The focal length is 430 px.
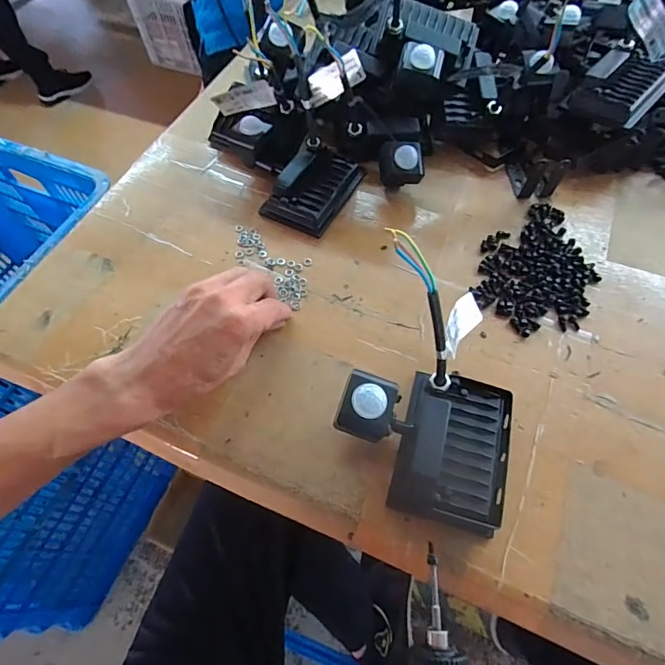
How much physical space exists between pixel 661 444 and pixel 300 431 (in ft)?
0.896

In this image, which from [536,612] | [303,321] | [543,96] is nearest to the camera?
[536,612]

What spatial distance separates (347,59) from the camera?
0.393 meters

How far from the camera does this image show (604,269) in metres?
0.408

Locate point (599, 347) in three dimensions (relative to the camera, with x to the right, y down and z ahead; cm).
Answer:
(22.7, 1.3, 36.8)

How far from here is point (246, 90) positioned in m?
0.428

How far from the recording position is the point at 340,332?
383mm

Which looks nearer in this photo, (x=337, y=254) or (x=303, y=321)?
(x=303, y=321)

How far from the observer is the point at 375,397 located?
28.6 cm

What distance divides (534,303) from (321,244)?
0.208m

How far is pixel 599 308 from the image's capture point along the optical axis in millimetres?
387

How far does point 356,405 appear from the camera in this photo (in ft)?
0.946

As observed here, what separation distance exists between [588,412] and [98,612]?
1095 mm

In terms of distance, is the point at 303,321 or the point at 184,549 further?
the point at 184,549

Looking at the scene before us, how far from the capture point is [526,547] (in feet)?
0.968

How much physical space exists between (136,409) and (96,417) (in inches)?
0.96

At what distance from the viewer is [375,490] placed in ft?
1.032

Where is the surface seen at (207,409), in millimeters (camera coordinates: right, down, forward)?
(-101, 62, 347)

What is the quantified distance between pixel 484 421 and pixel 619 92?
365mm

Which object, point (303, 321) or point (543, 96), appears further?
point (543, 96)

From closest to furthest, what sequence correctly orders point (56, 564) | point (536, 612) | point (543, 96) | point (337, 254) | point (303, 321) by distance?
point (536, 612)
point (303, 321)
point (337, 254)
point (543, 96)
point (56, 564)

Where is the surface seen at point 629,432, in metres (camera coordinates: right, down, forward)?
(0.226, 0.076, 0.329)

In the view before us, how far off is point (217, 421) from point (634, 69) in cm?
54.1
